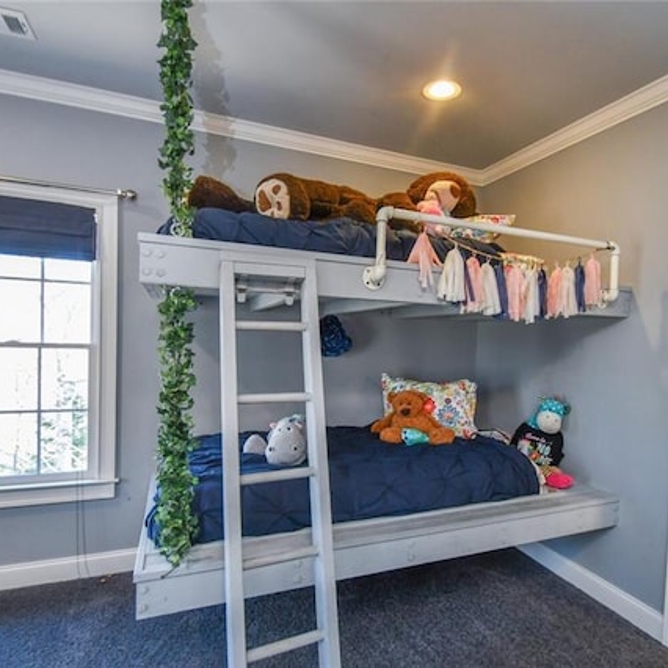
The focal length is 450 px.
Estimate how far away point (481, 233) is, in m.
2.36
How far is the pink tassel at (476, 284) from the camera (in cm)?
197.9
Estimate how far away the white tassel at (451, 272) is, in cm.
190.8
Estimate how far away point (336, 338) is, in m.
3.02
